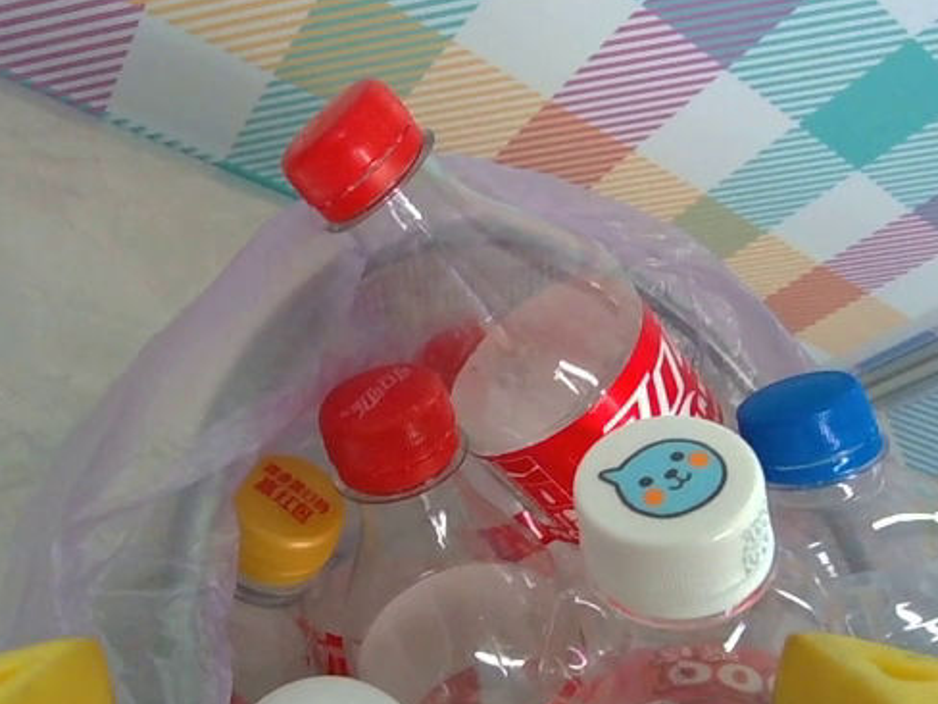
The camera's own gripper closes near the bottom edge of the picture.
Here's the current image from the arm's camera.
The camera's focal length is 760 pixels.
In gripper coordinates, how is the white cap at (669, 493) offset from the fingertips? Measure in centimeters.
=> right: 4 cm, up: 1 cm, forward: 3 cm
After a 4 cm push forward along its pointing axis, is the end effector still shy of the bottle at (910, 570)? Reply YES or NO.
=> YES
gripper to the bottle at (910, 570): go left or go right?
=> right
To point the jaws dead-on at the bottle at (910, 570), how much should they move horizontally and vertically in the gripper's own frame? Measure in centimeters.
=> right: 11 cm, down: 4 cm
